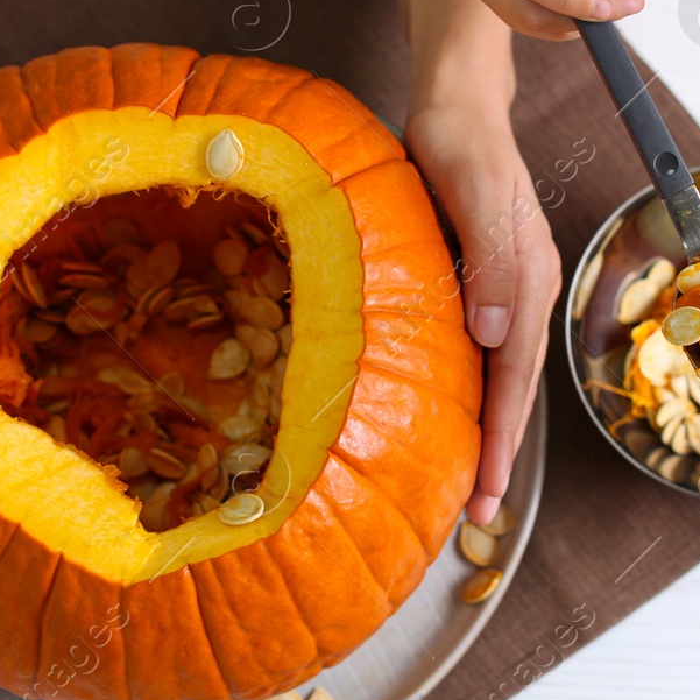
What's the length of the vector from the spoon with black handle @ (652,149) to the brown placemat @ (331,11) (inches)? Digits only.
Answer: 7.9
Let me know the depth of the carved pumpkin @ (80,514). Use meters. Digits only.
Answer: 0.498
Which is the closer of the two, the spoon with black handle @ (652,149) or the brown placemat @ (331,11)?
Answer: spoon with black handle
